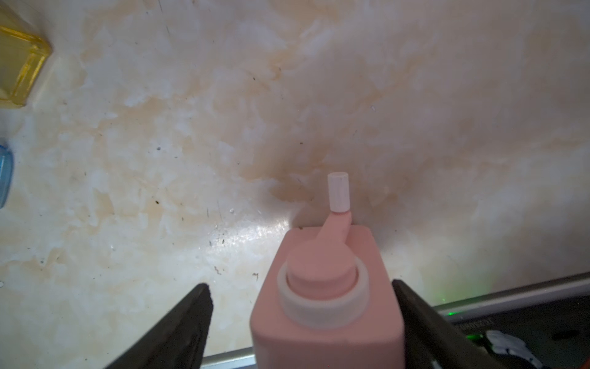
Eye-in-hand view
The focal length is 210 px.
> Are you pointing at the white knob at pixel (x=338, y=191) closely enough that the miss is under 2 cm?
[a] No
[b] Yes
a
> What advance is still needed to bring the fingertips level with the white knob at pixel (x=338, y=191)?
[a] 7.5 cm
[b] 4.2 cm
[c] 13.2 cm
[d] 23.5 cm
b
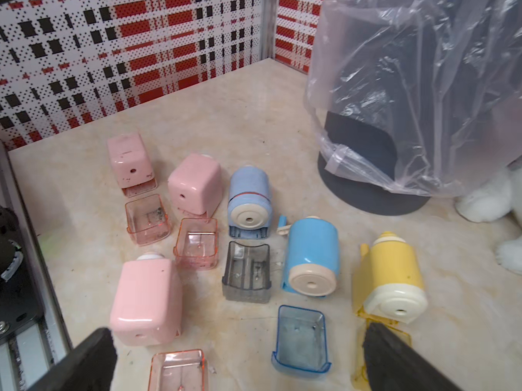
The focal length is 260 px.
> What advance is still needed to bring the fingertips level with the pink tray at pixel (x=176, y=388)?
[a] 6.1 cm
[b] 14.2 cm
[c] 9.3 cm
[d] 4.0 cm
c
